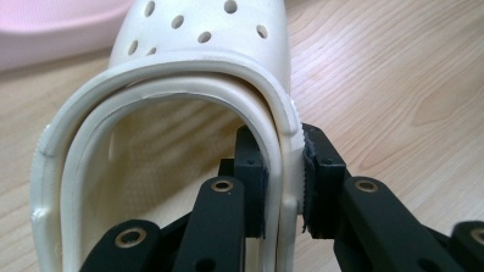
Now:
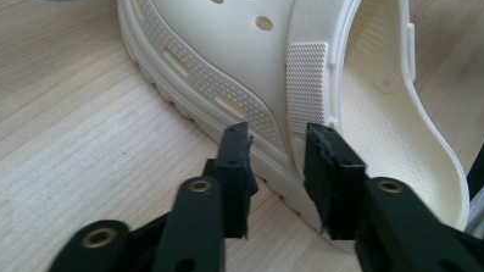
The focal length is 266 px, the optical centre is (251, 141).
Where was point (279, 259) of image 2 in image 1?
hidden
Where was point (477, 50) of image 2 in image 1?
out of view
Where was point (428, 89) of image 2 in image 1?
out of view
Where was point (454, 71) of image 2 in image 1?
out of view
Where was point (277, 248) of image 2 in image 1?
hidden
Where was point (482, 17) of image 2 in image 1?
out of view
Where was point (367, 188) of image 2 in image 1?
on the gripper
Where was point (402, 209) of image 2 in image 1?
on the gripper
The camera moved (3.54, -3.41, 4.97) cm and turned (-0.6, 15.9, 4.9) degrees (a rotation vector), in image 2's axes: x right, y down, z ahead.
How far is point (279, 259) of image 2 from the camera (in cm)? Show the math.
In image 1: hidden, so can't triangulate
Depth by eye ≈ 16.3 cm
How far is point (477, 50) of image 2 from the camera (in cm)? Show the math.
In image 1: out of view, so can't triangulate
Depth by eye ≈ 29.0 cm
